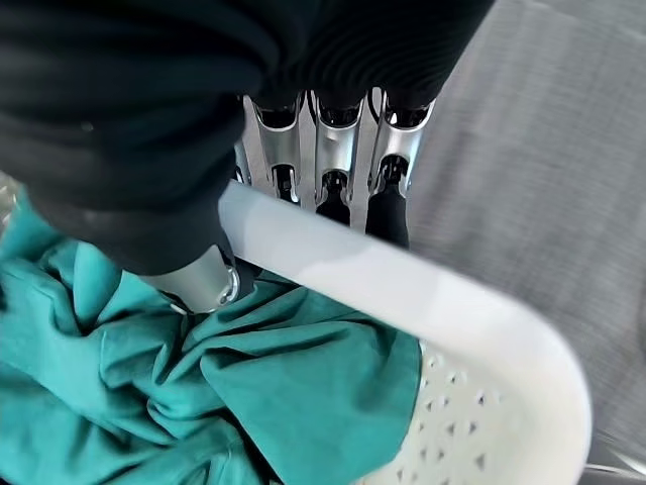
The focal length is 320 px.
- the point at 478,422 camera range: 10.0 centimetres
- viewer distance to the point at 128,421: 14.6 centimetres
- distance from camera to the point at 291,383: 13.6 centimetres
